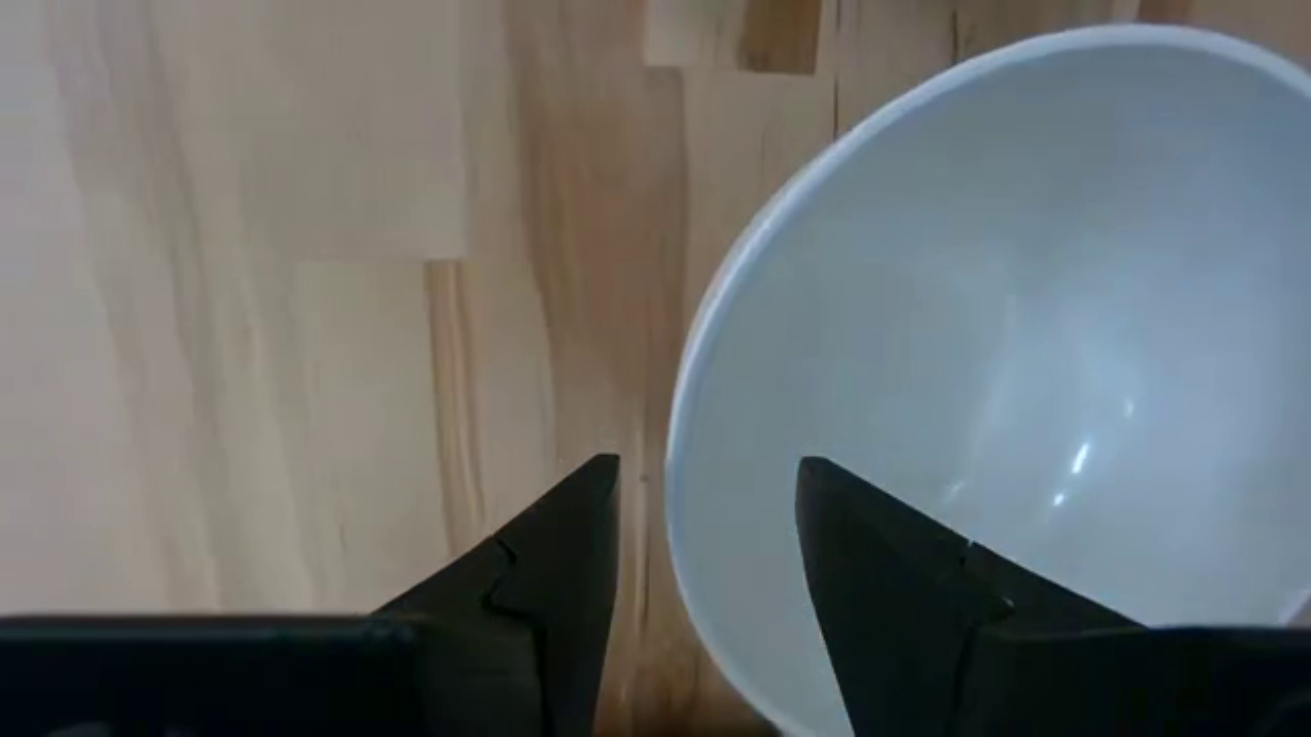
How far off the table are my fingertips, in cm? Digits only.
8.1

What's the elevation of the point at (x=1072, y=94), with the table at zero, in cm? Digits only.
6.0

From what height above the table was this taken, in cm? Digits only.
17.8

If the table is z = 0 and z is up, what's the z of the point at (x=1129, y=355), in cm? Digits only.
3.9

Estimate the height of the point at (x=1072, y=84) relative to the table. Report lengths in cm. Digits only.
6.3

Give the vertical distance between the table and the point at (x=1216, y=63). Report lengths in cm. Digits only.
7.3

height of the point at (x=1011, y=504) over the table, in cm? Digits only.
3.3

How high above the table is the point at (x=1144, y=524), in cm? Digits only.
5.0

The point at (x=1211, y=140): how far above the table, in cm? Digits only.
6.2

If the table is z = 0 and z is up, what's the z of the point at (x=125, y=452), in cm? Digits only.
0.0

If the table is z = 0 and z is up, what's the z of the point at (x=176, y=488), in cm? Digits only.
0.0

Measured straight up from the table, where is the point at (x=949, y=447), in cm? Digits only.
2.4

